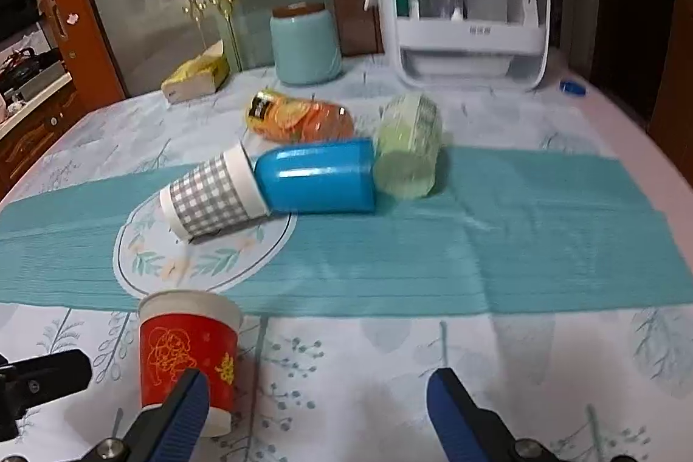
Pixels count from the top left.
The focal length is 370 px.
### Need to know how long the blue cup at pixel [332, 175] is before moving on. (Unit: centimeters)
about 9.7 centimetres

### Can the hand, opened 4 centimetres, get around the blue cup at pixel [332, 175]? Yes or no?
no

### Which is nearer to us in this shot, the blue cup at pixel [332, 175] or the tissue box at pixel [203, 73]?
the blue cup

